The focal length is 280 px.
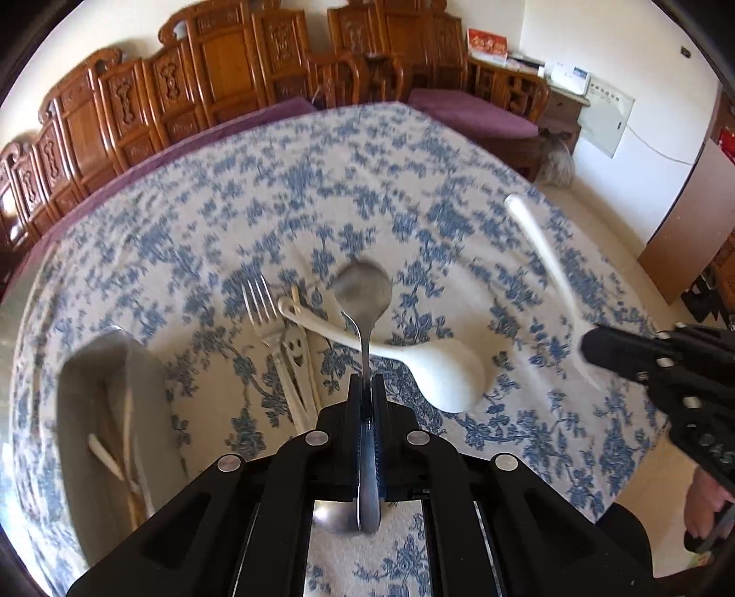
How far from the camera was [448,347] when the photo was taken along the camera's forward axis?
194mm

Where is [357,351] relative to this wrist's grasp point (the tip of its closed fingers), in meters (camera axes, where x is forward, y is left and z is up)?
(0.087, 0.007, 0.005)

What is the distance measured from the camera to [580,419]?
0.176 meters

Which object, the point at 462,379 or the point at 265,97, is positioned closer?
the point at 462,379

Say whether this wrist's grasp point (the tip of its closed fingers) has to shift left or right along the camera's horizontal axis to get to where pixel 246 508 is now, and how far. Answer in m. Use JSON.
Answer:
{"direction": "left", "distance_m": 0.033}

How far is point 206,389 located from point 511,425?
242mm

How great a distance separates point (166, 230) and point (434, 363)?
0.379 metres

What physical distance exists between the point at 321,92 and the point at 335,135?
63.4 centimetres

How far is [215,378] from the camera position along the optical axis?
0.666 ft

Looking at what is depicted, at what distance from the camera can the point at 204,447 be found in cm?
17.2

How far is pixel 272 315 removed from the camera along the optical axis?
0.234m

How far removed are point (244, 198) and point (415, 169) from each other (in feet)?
0.792

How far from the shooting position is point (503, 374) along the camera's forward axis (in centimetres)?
20.3

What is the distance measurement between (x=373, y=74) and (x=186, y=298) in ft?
2.896

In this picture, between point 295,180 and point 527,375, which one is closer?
point 527,375

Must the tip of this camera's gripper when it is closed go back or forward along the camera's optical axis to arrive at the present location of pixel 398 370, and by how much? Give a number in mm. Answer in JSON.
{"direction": "forward", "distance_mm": 78}

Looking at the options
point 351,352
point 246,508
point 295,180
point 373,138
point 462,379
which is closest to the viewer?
point 246,508

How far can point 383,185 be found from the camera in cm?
33.8

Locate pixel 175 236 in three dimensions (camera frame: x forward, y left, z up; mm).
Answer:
(301, 254, 101)

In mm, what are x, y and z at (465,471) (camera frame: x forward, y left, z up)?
(64, -26, -43)

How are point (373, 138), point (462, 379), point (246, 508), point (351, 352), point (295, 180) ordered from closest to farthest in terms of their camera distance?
point (246, 508) < point (462, 379) < point (351, 352) < point (295, 180) < point (373, 138)

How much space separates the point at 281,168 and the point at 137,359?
333mm

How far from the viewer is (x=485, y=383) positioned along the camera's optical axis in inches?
7.86

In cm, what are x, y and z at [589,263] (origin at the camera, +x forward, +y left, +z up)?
(27.1, -28.0, 6.2)

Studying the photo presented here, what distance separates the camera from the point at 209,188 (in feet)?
1.180

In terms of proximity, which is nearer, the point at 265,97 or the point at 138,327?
the point at 138,327

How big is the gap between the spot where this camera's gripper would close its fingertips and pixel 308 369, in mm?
89
